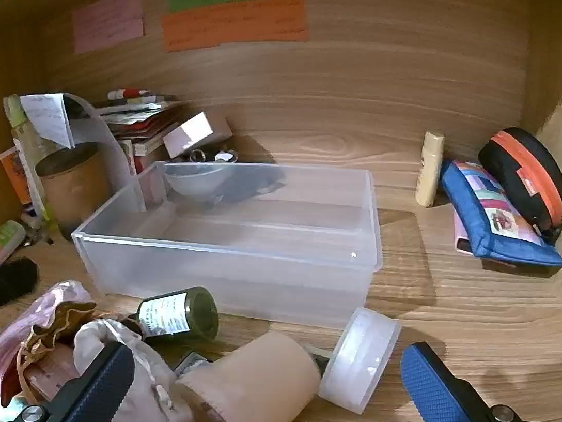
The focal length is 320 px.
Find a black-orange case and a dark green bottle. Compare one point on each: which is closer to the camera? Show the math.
Black-orange case: pixel (527, 182), depth ≈ 24.4 cm
Dark green bottle: pixel (181, 314), depth ≈ 21.2 cm
Compare the depths: 21.2 < 24.4
Closer to the camera: dark green bottle
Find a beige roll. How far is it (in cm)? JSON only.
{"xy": [256, 394], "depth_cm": 15.4}
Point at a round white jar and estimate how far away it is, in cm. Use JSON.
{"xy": [362, 360], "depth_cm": 16.3}
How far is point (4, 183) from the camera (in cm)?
37.8
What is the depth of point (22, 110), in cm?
30.3
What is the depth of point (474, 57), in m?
0.30
